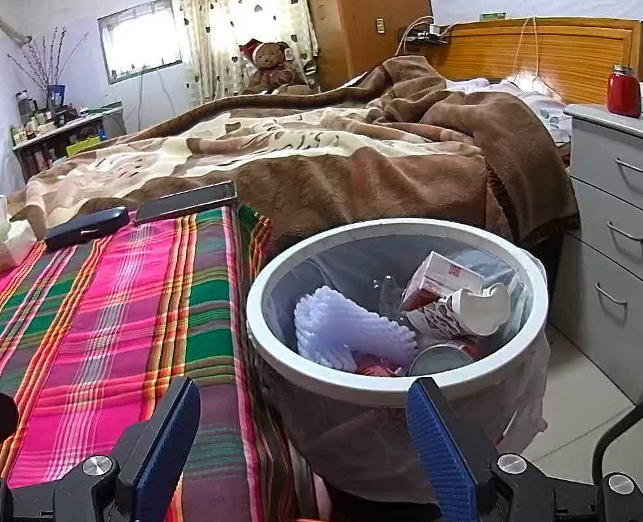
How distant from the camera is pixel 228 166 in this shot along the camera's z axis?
2.945 feet

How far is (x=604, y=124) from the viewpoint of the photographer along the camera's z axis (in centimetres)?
62.0

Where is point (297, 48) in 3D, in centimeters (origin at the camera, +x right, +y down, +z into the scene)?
(-14.4, -147.1, 250.8)

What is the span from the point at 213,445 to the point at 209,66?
2778mm

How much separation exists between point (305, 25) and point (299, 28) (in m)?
0.045

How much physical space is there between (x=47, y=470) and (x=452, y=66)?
6.734 ft

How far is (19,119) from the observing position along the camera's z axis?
6.844 ft

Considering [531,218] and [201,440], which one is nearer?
[201,440]

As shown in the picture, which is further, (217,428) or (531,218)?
(531,218)

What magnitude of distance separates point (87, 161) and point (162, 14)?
154.2cm

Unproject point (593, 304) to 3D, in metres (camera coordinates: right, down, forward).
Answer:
(0.635, 0.090, 0.780)

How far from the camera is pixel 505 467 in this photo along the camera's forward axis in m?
0.072

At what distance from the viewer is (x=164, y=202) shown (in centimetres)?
57.7

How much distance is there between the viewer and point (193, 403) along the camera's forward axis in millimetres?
106

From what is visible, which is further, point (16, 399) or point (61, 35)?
point (61, 35)

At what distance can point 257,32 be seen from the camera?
246.2 centimetres

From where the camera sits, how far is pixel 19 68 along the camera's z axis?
204.1cm
